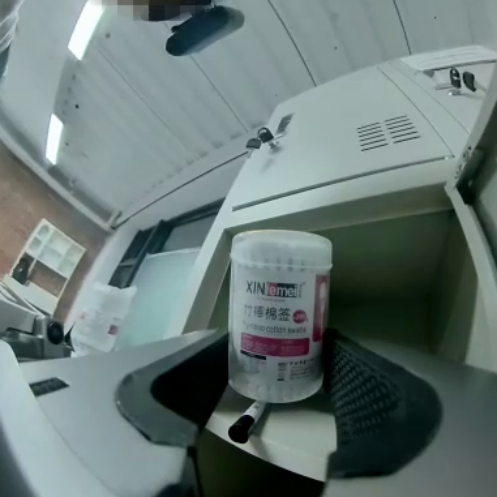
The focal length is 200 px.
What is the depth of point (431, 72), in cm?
23.4
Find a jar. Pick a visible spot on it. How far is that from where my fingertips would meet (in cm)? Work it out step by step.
Where the fingertips would meet: at (265, 324), depth: about 10.7 cm
Jar: at (279, 311), depth: about 7.7 cm
Ahead = object depth - fingertip depth = 7.7 - 10.7 = -3.0 cm
Right of the fingertips: about 0.8 cm
Down from the fingertips: about -2.0 cm
Total distance = sqrt(ahead^2 + right^2 + down^2) = sqrt((-3.0)^2 + 0.8^2 + (-2.0)^2) = 3.7 cm
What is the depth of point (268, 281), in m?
0.079
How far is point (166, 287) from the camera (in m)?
1.765
